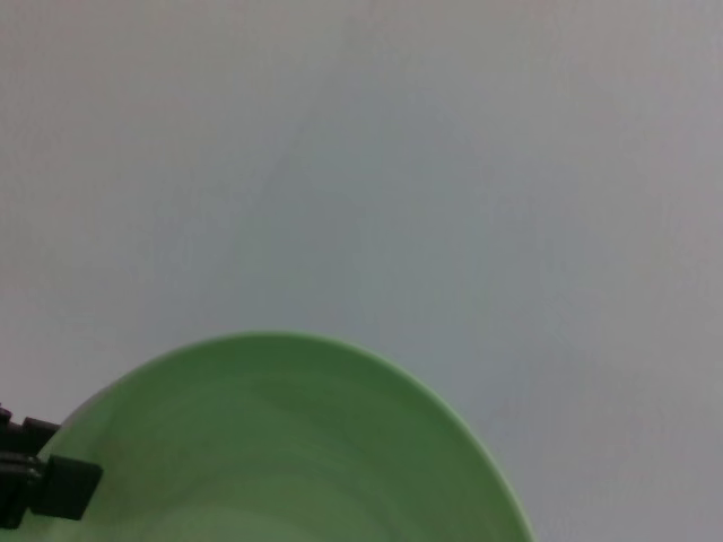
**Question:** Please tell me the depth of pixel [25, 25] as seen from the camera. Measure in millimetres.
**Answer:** 686 mm

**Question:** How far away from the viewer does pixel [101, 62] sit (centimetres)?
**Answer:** 67 cm

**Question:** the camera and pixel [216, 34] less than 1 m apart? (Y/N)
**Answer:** Y

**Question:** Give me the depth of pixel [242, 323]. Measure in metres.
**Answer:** 0.60 m

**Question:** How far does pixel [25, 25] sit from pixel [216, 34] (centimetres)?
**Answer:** 20 cm

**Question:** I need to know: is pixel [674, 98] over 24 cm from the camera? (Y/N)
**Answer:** Y

